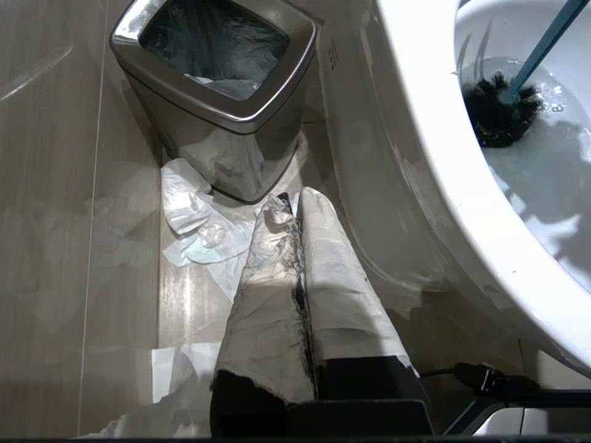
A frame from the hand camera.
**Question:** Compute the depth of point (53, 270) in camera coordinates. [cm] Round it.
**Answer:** approx. 36 cm

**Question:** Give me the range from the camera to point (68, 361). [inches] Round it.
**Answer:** approx. 15 in

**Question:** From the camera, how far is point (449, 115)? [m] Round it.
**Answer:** approx. 0.34 m

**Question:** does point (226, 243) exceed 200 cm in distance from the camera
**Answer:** no

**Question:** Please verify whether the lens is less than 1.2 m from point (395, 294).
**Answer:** yes

